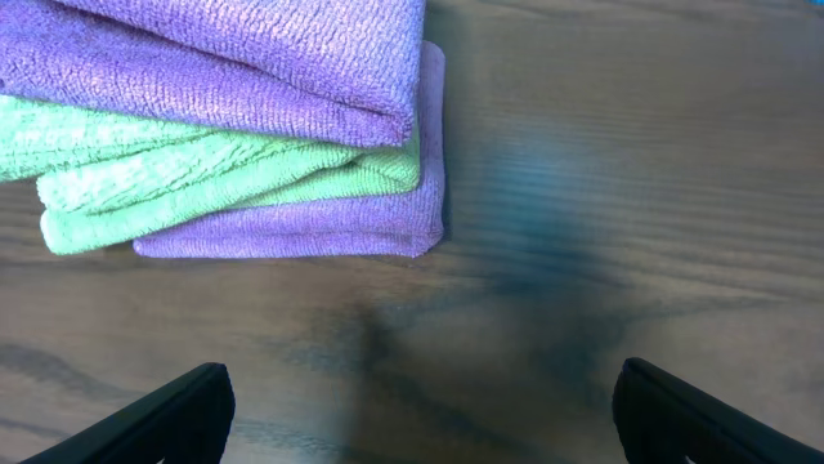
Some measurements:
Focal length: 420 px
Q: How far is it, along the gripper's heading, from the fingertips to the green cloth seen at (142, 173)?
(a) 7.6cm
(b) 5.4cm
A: (a) 7.6cm
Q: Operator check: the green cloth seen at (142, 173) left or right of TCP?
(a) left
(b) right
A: (a) left
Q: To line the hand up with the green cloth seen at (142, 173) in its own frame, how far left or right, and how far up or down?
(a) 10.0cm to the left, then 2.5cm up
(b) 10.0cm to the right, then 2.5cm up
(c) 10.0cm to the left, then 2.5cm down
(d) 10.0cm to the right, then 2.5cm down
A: (a) 10.0cm to the left, then 2.5cm up
